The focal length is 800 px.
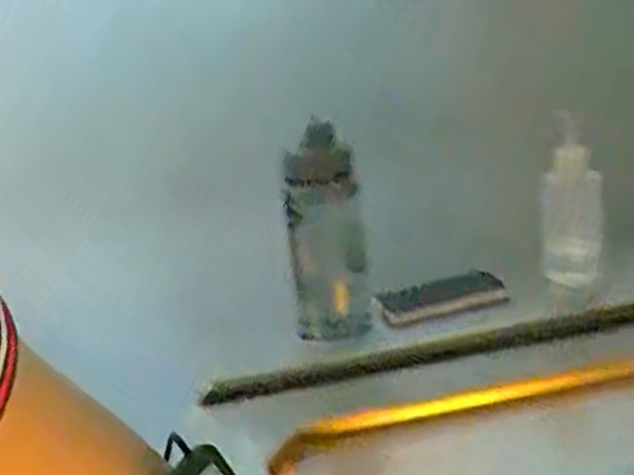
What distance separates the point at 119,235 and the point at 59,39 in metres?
0.300

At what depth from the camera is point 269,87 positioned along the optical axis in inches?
35.19

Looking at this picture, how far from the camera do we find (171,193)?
1076mm

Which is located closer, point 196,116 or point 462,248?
point 196,116

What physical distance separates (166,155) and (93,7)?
0.265 metres

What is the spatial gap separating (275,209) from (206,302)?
203mm

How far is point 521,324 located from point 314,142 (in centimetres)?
30.9

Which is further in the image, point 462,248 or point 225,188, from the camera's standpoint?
point 462,248

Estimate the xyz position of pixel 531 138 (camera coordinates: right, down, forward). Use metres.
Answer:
(0.259, -0.120, 0.965)

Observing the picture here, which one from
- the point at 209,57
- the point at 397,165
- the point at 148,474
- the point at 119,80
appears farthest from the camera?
the point at 397,165

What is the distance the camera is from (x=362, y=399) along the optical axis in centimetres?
81.3

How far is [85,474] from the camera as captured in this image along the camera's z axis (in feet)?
1.193

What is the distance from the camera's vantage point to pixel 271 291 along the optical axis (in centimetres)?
98.4

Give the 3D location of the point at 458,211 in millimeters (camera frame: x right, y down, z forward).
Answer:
(212, -40, 1197)

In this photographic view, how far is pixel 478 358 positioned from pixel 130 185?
1.761 feet

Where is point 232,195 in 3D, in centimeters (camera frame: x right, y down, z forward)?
(-10.5, -5.2, 99.6)

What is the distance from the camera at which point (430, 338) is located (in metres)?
0.911

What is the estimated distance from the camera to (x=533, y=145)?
961mm

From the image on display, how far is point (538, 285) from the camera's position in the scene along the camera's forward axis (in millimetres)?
1046

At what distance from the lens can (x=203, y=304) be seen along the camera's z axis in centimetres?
108.0

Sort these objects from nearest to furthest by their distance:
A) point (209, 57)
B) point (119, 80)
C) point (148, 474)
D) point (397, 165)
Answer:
1. point (148, 474)
2. point (209, 57)
3. point (119, 80)
4. point (397, 165)

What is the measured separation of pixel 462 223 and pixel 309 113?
42.6cm

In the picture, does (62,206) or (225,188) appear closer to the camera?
(225,188)
